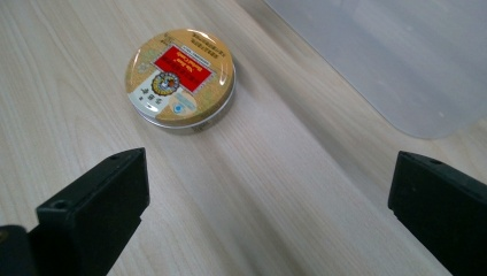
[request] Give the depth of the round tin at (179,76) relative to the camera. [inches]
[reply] 6.2
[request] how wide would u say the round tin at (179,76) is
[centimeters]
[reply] 7.0
